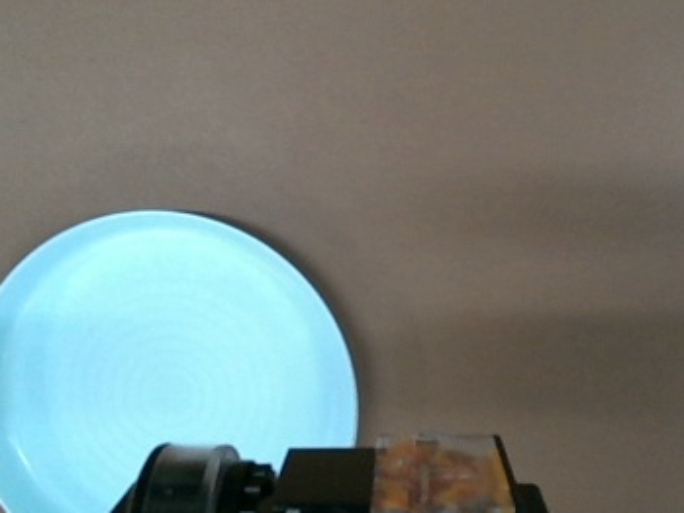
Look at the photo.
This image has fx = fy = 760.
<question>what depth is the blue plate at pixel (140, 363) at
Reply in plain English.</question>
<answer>From the lens, the blue plate at pixel (140, 363) is about 369 millimetres away.</answer>
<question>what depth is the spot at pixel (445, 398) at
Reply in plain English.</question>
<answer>From the lens, the spot at pixel (445, 398) is about 369 millimetres away.</answer>
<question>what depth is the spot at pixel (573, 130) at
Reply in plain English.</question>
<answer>From the lens, the spot at pixel (573, 130) is about 350 millimetres away.</answer>
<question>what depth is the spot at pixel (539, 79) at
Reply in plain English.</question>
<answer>From the lens, the spot at pixel (539, 79) is about 348 millimetres away.</answer>
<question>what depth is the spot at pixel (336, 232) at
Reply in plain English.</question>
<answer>From the lens, the spot at pixel (336, 232) is about 363 millimetres away.</answer>
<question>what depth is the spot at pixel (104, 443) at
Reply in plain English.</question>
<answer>From the lens, the spot at pixel (104, 443) is about 377 millimetres away.</answer>
